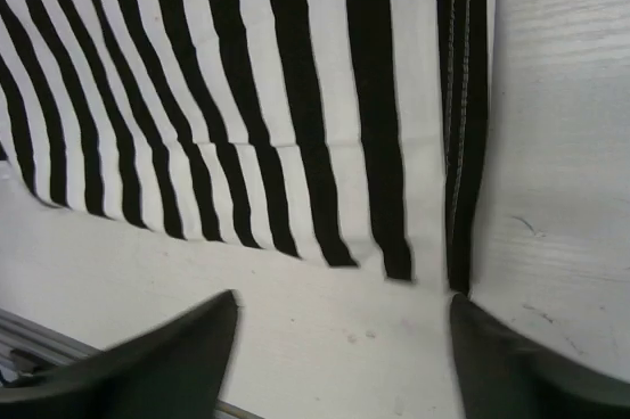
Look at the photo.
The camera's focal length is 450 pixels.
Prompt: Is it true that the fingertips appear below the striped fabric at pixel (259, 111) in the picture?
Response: Yes.

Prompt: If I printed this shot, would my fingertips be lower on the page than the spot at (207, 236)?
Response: Yes.

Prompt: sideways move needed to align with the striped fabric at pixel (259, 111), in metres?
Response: Left 0.055 m.

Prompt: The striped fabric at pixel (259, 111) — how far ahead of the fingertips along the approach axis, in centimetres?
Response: Roughly 14.8 cm.

